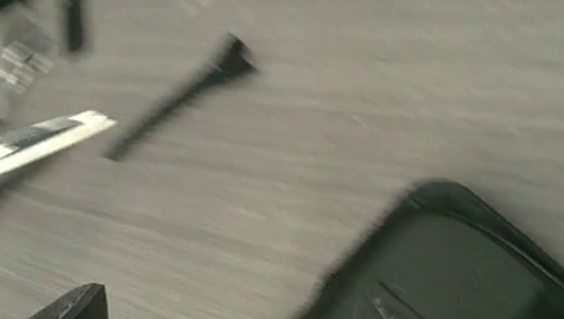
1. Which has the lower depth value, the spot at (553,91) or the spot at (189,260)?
spot at (553,91)
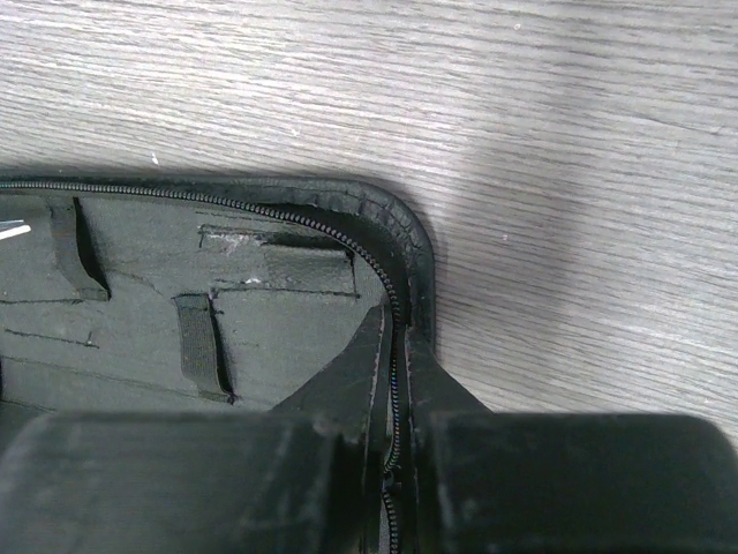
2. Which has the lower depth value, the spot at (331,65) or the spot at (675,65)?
spot at (675,65)
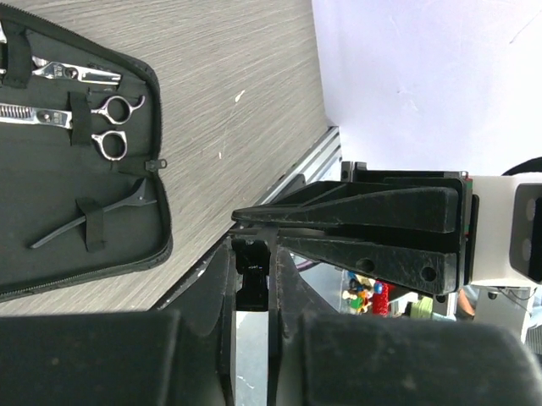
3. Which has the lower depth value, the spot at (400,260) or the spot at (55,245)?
spot at (400,260)
